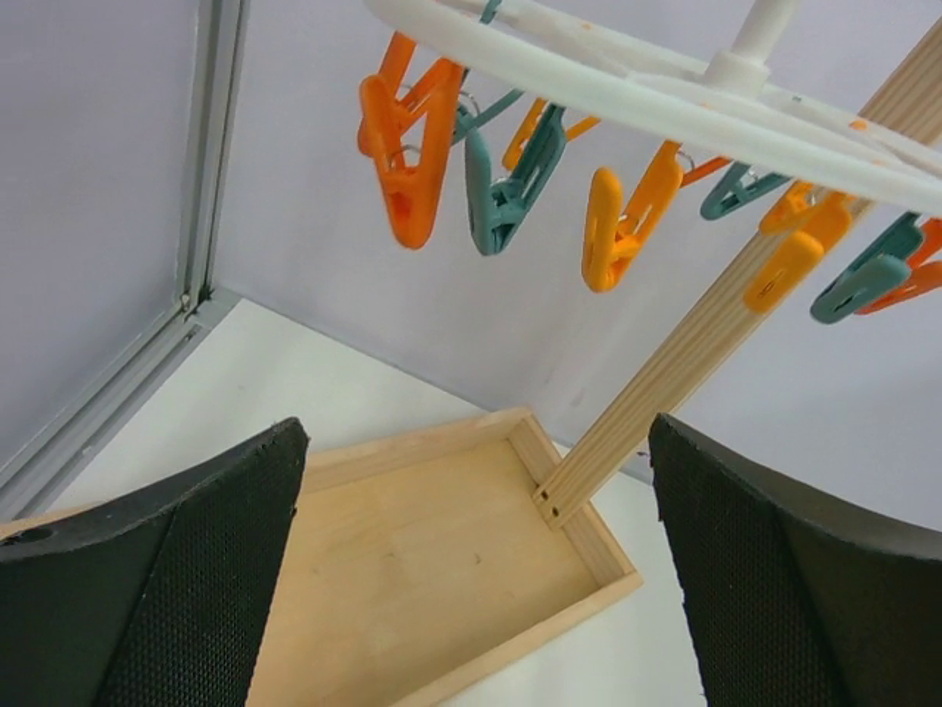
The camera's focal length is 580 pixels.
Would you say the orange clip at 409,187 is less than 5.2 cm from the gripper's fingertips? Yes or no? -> No
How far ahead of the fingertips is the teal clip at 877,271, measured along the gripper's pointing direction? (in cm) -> 10.4 cm
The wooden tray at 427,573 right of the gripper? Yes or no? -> No
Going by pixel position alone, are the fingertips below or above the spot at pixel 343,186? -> Below
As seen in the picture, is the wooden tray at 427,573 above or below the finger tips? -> Below
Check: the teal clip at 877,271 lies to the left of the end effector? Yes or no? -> No
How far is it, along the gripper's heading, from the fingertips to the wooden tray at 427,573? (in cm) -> 11.0 cm
